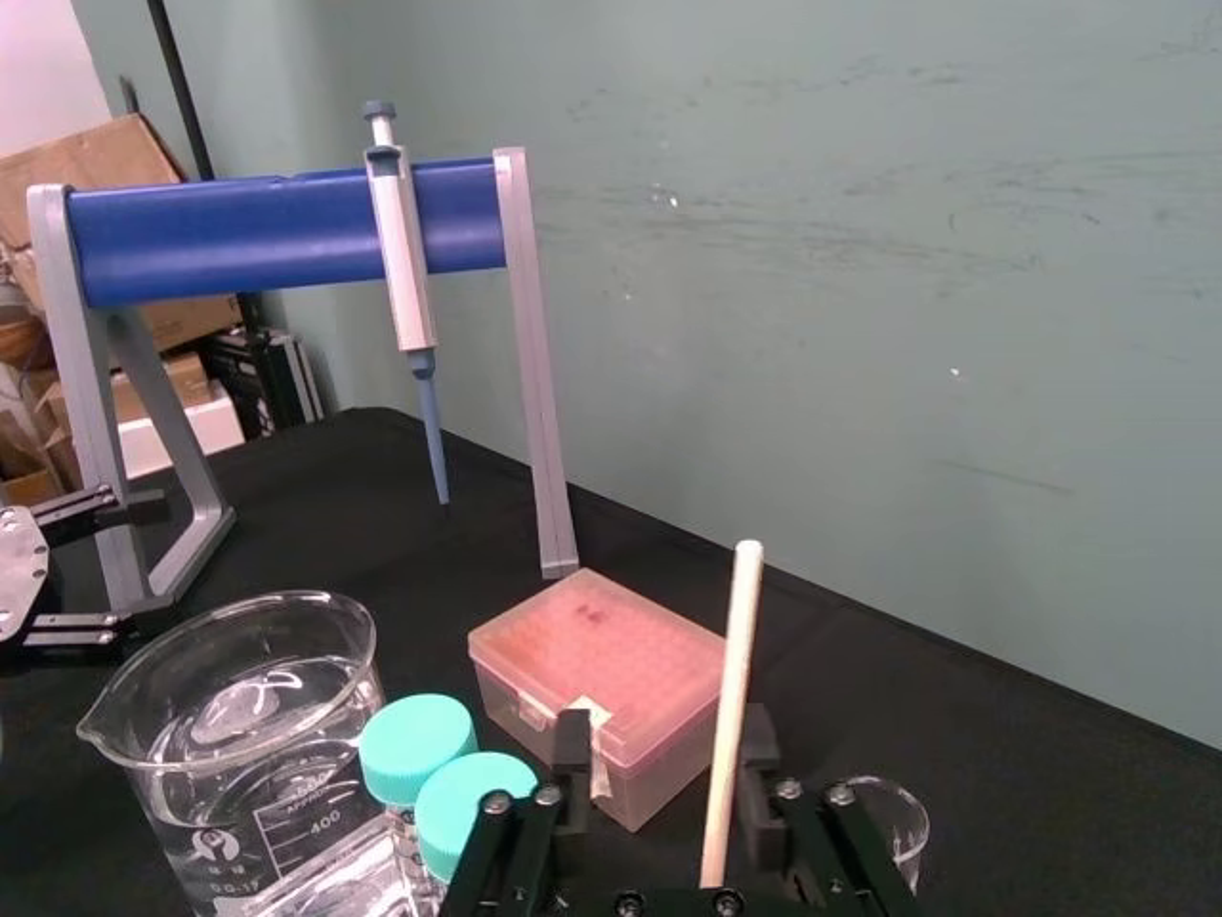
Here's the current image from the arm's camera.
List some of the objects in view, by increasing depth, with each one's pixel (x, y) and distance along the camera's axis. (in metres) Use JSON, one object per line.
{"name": "bottle with turquoise cap", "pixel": [447, 805], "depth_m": 0.200}
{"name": "glass beaker", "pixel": [235, 732], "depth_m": 0.277}
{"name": "small clear cup", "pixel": [902, 820], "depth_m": 0.282}
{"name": "pink pipette tip box", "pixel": [648, 675], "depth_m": 0.348}
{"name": "white pipette", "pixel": [388, 169], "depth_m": 0.437}
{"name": "blue pipette stand", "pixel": [102, 255], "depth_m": 0.452}
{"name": "cardboard box", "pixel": [126, 149], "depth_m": 1.522}
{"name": "cardboard box", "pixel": [186, 375], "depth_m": 1.632}
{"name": "cardboard box", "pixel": [41, 486], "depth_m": 1.834}

